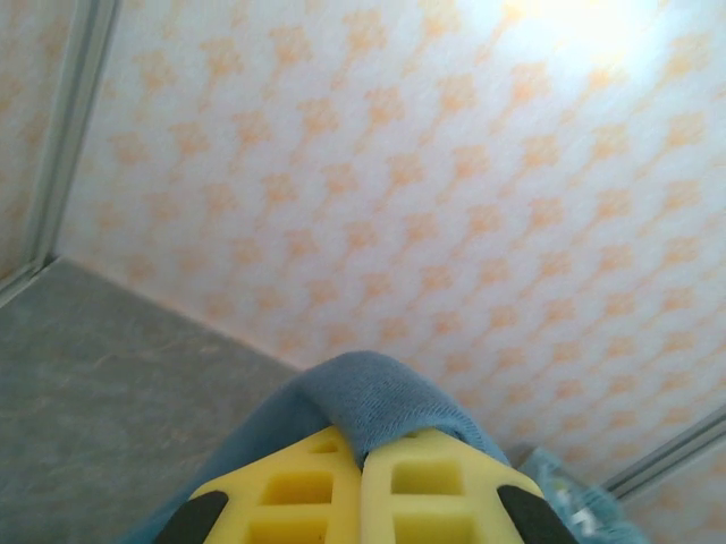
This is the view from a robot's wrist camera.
Prompt: Roughly how far is the surface at (x=526, y=440) from the surface at (x=457, y=68) in the actual scene? Measure in m. Reply in plain English.
Response: Approximately 0.728 m.

Prompt: what's the real distance the surface at (x=542, y=198) to the surface at (x=261, y=48)
Measure in m. Reply in plain English.
Response: It comes to 0.441 m.

Prompt: How far off is the surface at (x=261, y=48) from whoever took this picture? Measure in m. Reply in plain English.
Response: Approximately 0.568 m.

